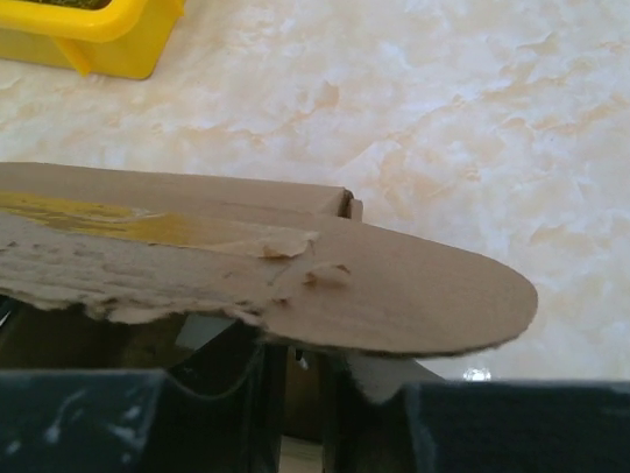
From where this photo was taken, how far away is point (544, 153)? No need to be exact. About 255 mm
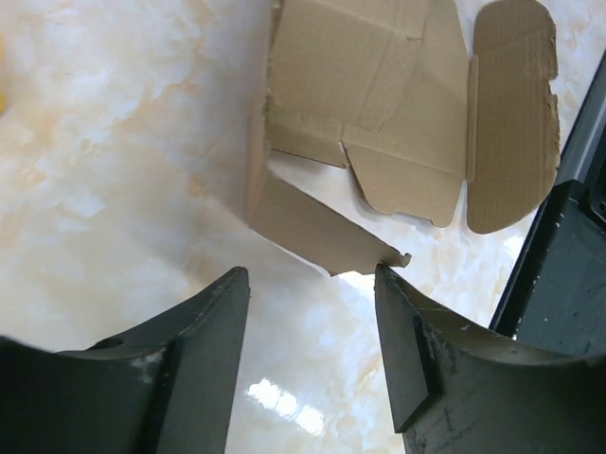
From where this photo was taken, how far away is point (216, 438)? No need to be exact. About 101 mm
